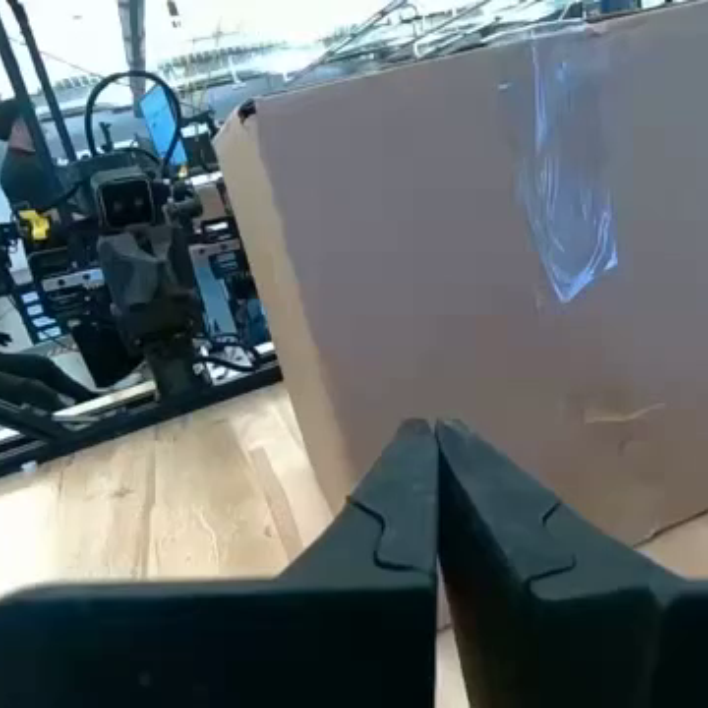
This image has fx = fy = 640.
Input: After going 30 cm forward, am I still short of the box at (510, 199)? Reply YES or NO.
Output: NO
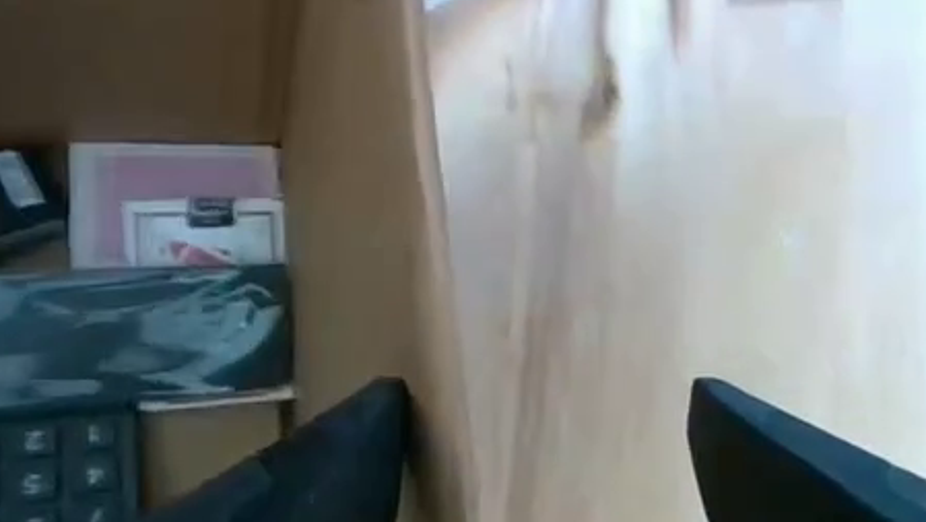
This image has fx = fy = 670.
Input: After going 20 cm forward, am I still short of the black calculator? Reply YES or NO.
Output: NO
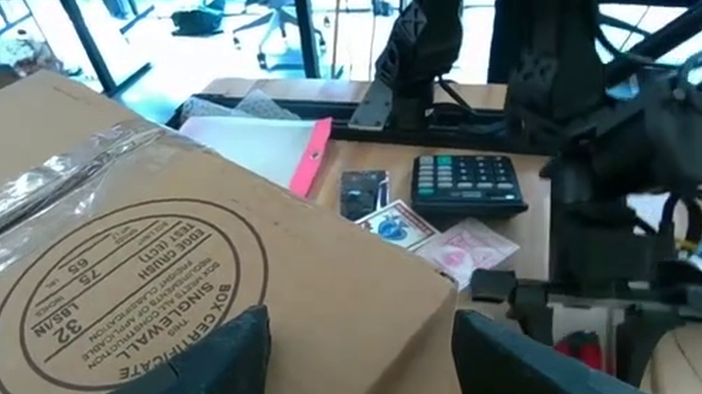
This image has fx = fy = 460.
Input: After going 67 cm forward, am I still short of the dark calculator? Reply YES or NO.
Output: NO
